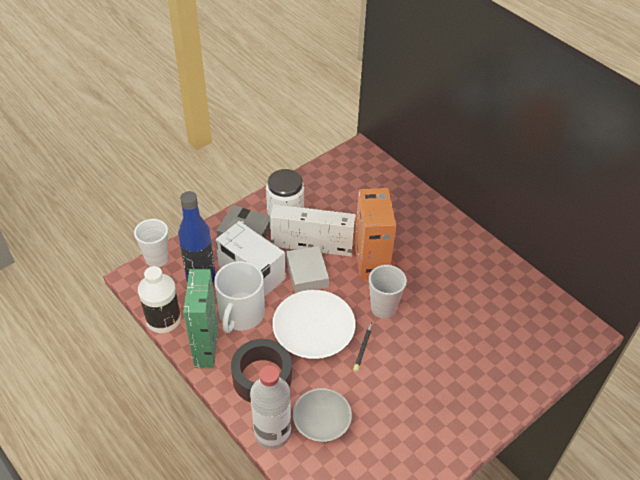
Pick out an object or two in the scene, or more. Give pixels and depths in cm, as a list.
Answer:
- bottle [195,237]: 141.7 cm
- jar [285,189]: 157.8 cm

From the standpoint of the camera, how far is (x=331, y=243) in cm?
156.7

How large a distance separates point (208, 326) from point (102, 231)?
55.72 inches

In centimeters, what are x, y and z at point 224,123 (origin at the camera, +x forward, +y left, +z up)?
(299.2, 37.3, 45.5)

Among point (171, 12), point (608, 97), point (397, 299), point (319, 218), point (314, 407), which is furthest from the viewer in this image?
point (171, 12)

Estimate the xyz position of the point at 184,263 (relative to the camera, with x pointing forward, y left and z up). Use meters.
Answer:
(1.485, 0.263, -0.046)

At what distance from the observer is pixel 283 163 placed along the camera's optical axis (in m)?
2.849

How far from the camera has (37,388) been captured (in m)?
2.209

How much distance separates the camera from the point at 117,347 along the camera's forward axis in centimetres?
230.5

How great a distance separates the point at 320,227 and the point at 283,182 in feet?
0.439

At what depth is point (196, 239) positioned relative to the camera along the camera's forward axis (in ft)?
4.659

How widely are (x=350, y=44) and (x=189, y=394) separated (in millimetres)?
1811

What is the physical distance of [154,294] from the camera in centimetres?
137.9

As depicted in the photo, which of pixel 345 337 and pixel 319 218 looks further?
pixel 319 218

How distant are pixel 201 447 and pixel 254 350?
825 mm

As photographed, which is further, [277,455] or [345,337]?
[345,337]

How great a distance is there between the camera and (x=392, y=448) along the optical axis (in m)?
1.310

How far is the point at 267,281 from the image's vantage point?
1.492 metres
